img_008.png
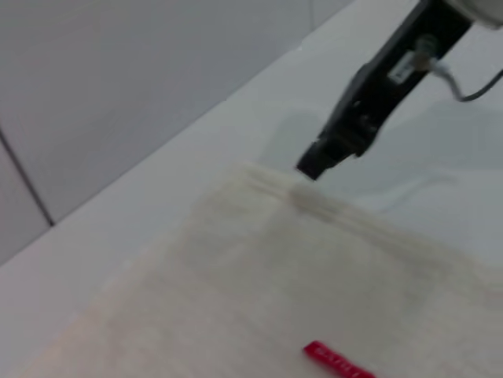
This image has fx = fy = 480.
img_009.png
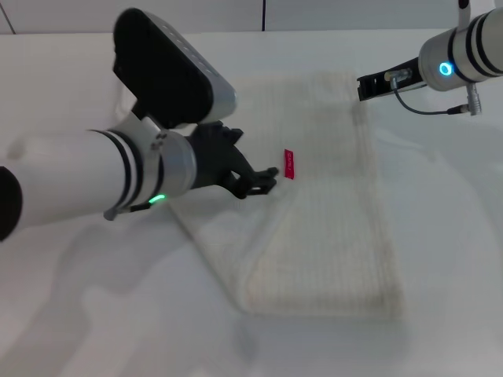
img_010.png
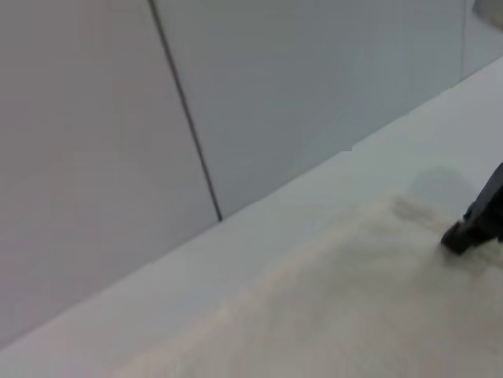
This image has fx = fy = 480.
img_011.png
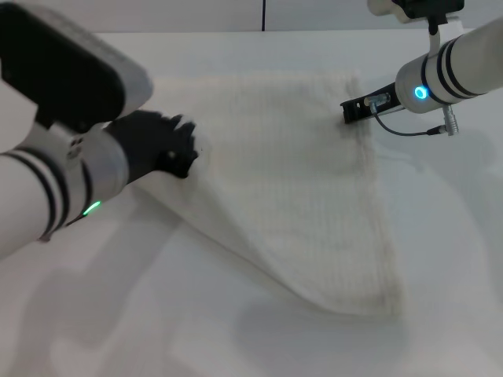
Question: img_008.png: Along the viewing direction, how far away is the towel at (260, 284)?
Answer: I'd estimate 33.9 centimetres.

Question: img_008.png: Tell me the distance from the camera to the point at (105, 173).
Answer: The camera is 44.3 centimetres from the point at (105, 173).

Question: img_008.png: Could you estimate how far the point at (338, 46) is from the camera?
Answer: It's about 59.0 centimetres away.

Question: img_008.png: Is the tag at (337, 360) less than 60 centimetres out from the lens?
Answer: yes

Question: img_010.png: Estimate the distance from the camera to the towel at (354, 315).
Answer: Estimated at 37.7 centimetres.

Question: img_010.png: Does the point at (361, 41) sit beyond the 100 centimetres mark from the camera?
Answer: no

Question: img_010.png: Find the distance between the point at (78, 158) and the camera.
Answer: The point at (78, 158) sits about 39.6 centimetres away.

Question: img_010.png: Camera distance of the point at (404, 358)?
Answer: 33.9 centimetres.

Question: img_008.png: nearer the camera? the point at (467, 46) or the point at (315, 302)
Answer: It looks like the point at (315, 302) is nearer.

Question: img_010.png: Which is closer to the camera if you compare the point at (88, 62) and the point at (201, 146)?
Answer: The point at (88, 62) sits closer.

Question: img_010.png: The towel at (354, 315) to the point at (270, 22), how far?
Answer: roughly 27.0 centimetres

